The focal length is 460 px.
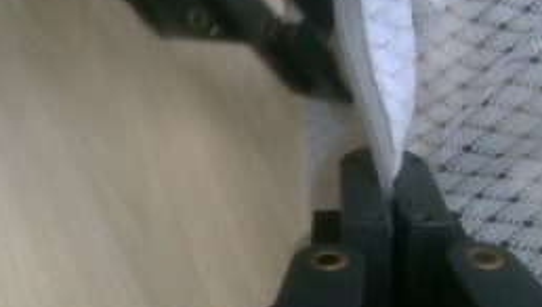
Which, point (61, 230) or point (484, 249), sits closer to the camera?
point (484, 249)

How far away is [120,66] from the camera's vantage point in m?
0.203

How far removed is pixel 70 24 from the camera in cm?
20.9

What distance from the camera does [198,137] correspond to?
19.4cm

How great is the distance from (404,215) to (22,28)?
0.194 meters

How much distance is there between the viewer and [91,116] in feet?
0.650

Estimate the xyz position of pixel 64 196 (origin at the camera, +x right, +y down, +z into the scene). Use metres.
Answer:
(-0.079, 0.017, 0.190)

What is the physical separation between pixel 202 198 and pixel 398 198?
115 millimetres

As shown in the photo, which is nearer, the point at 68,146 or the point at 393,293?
the point at 393,293

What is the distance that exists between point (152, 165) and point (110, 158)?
0.055 feet

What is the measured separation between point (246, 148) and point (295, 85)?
0.123 feet

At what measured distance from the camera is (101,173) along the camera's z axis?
192mm

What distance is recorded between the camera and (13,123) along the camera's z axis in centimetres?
19.9

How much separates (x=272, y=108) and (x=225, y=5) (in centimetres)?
6.6

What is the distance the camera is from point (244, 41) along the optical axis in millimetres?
147

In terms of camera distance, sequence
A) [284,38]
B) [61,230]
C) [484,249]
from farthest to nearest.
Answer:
[61,230]
[284,38]
[484,249]

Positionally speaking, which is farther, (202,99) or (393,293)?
(202,99)

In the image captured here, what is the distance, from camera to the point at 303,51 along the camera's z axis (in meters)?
0.161

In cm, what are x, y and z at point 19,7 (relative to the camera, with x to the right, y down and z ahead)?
(-10.6, -6.3, 21.2)

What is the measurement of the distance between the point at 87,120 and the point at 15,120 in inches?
1.09

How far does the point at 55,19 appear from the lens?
0.210 metres

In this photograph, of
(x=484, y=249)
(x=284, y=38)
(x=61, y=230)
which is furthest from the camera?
(x=61, y=230)

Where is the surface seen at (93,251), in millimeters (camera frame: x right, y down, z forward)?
(-66, 37, 184)
